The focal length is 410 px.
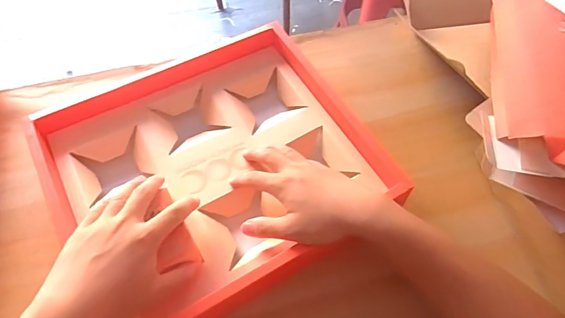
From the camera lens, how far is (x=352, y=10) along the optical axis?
1.733 meters

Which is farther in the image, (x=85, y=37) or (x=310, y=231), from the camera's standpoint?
(x=85, y=37)

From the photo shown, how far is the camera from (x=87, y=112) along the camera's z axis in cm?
55.2

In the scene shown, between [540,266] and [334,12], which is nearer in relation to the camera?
[540,266]

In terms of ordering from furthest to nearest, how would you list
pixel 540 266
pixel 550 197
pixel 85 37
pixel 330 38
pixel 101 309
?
pixel 85 37 → pixel 330 38 → pixel 540 266 → pixel 550 197 → pixel 101 309

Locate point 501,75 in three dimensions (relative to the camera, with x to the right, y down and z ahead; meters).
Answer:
(0.275, -0.105, 0.498)

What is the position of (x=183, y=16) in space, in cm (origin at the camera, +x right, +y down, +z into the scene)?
(-47.9, -69.7, 201.3)

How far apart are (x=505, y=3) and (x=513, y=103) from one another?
0.289 metres

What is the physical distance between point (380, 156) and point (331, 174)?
0.263 ft

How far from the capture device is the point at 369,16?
4.658ft

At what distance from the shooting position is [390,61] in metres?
0.617

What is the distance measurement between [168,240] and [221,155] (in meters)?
0.141

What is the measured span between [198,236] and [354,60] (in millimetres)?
369

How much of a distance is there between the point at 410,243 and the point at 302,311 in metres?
0.141

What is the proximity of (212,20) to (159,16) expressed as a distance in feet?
0.996

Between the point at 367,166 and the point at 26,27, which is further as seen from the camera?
the point at 26,27

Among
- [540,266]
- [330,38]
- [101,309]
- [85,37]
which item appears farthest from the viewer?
[85,37]

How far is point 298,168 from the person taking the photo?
458 mm

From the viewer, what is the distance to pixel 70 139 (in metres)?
0.542

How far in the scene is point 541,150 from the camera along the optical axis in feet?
1.306

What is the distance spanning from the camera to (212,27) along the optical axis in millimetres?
1924

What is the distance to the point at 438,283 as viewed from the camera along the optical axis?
1.324 feet

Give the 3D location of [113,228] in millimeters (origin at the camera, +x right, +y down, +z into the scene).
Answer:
(-159, 65, 399)
